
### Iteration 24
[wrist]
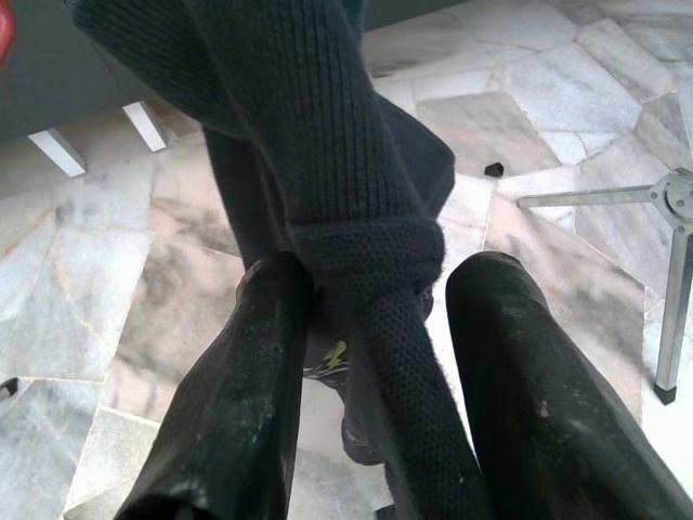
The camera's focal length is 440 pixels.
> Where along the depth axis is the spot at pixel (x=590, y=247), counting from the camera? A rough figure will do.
84 cm
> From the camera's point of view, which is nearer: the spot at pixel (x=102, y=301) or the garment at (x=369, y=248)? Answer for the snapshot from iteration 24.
the garment at (x=369, y=248)

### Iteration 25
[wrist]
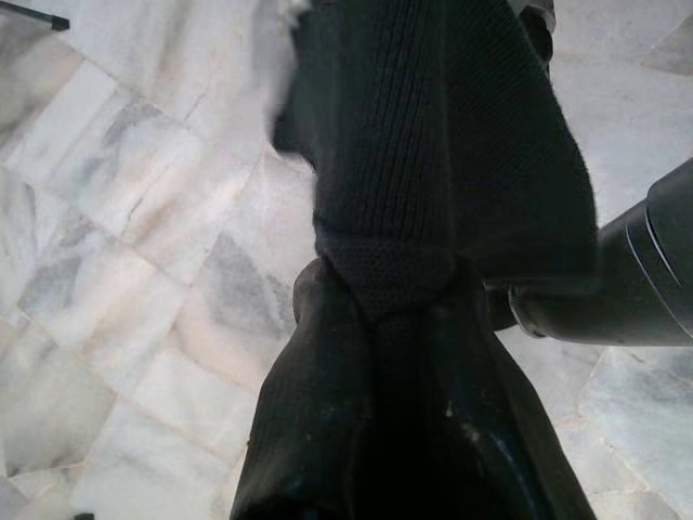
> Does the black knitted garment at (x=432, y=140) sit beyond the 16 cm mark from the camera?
no

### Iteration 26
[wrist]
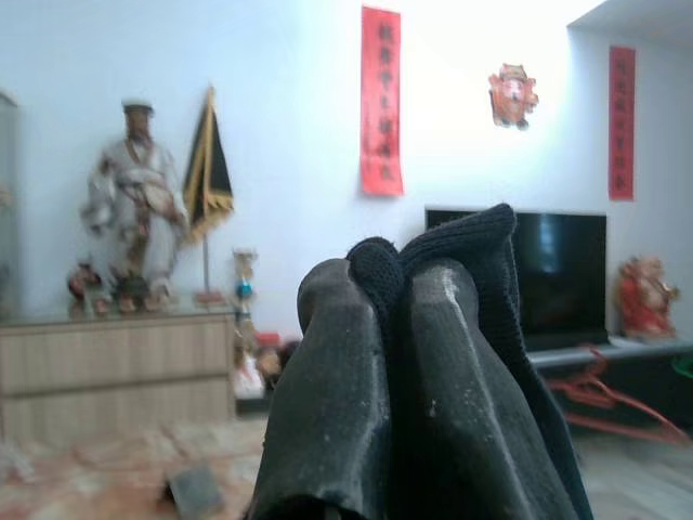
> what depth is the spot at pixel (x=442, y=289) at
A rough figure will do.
8 cm
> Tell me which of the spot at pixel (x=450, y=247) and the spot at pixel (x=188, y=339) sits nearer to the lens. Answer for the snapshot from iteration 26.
the spot at pixel (x=450, y=247)
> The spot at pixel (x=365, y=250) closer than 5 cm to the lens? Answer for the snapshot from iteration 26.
no
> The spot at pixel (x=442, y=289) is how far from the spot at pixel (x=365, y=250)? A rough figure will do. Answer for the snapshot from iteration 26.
2 cm
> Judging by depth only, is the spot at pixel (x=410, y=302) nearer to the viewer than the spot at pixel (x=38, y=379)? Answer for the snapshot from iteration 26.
yes
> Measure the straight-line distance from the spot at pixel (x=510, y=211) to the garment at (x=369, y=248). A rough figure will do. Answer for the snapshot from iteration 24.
87 cm
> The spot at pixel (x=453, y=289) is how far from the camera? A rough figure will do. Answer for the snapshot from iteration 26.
8 cm
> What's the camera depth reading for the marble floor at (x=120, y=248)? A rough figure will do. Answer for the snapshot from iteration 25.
88 cm
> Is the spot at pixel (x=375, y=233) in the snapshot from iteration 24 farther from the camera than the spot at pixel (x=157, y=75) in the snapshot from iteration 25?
no
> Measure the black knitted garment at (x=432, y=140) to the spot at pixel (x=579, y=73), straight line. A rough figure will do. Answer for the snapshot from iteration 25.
79 cm
